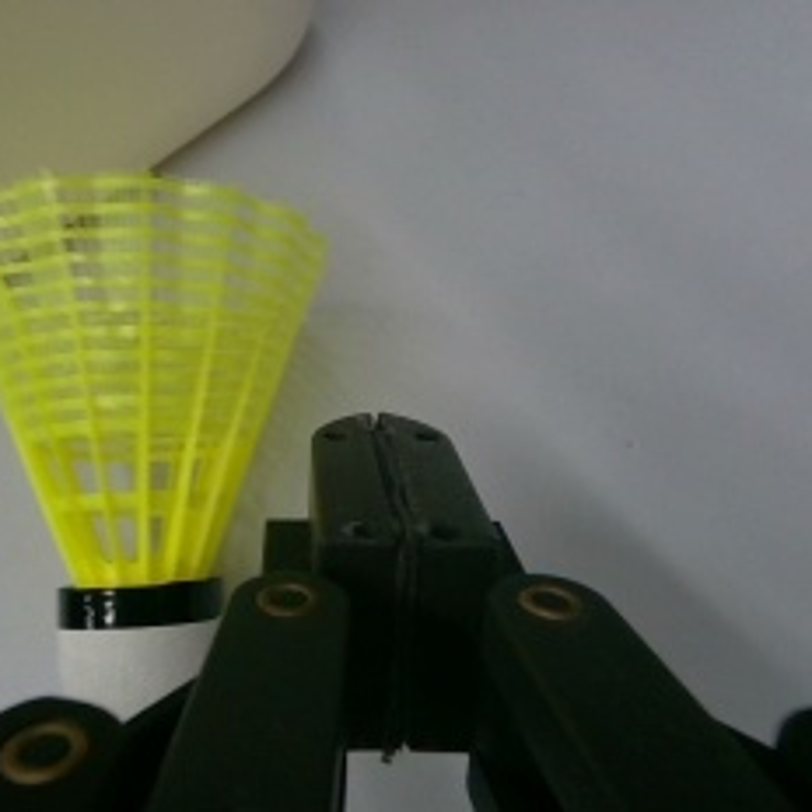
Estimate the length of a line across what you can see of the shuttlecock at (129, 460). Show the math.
True size ≈ 6.6 cm
Edges: (129, 176), (129, 624)
Size in pixels = 624 - 176 = 448 px
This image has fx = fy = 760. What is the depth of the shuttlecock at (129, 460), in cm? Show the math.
Depth = focal length × true size / size in pixels = 760 × 6.6 / 448 = 11.2 cm
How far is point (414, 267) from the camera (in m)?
0.158
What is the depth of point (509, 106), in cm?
17.0
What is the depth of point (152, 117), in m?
0.161
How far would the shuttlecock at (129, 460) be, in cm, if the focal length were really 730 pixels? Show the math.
Depth = focal length × true size / size in pixels = 730 × 6.6 / 448 = 10.8 cm
